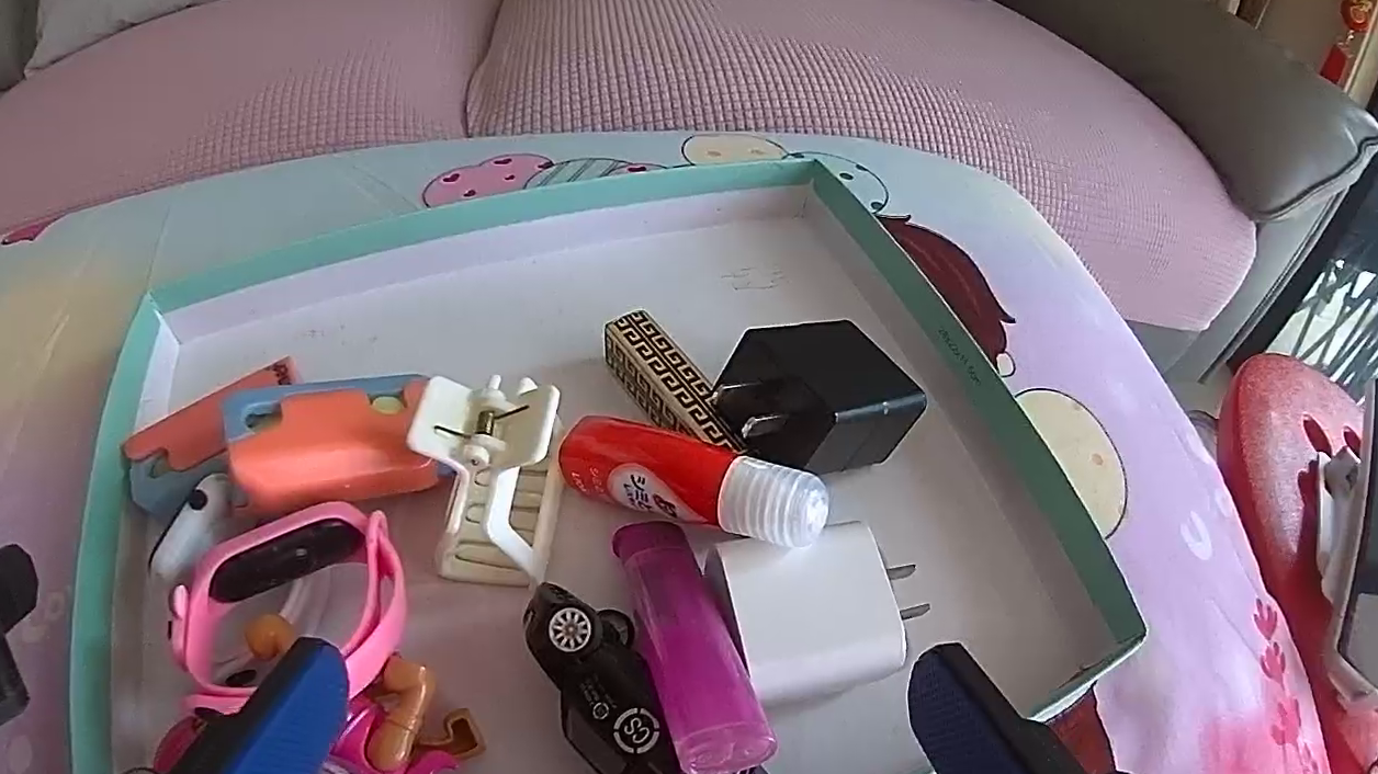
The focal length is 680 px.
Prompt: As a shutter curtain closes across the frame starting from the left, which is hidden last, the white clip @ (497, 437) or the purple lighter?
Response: the purple lighter

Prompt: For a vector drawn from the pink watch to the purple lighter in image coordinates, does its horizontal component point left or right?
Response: right

